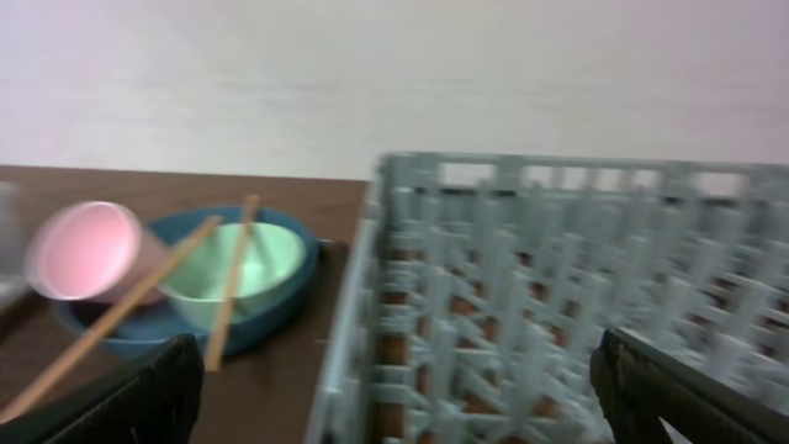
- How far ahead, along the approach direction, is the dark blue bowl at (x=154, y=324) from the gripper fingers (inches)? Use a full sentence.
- The fingertips would draw level with the dark blue bowl at (x=154, y=324) after a forward move of 8.0 in.
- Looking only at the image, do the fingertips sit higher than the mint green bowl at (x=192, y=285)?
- No.
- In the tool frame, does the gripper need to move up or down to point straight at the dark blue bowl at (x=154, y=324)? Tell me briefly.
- Move the gripper down.
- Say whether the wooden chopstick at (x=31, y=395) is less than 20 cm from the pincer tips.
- No.
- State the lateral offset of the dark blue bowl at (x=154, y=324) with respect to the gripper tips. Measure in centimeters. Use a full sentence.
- I need to move sideways to line up with the dark blue bowl at (x=154, y=324), and the move is 20.7 cm left.
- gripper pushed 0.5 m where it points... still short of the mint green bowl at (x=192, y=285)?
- No.
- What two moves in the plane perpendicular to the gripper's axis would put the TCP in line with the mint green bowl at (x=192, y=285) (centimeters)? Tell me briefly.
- You'd move 18.2 cm left and 13.4 cm down.
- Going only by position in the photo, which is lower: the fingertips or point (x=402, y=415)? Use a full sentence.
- In the photo, point (x=402, y=415) appears lower than the fingertips.
